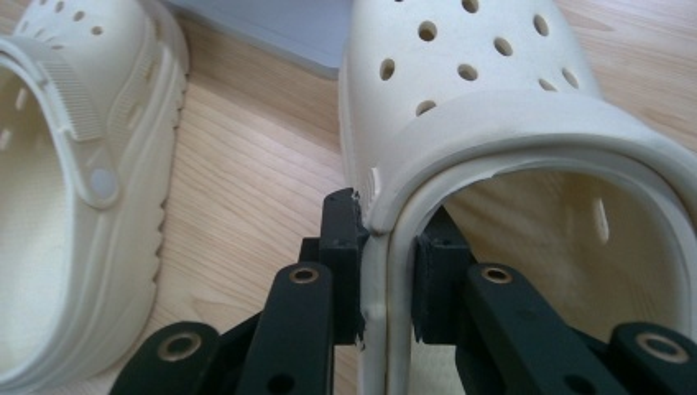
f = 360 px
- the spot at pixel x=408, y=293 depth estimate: 3.4 inches
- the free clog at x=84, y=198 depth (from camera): 6.8 inches
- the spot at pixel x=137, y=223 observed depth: 8.0 inches
